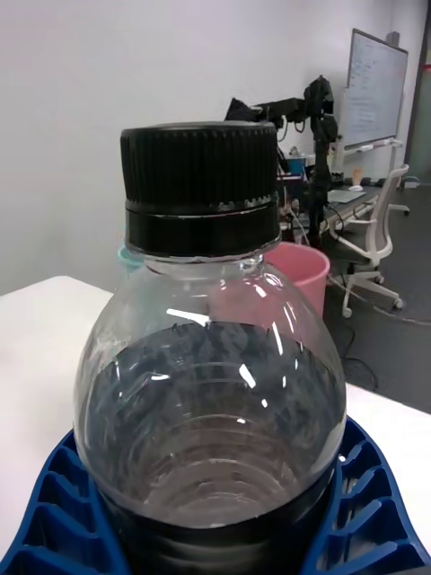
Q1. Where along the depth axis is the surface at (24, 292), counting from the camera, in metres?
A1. Approximately 0.99 meters.

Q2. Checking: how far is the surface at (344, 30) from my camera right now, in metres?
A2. Roughly 3.23 meters from the viewpoint.

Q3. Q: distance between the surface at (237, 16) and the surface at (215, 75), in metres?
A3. Roughly 0.40 meters.

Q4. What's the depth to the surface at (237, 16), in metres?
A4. I'd say 2.13 meters.

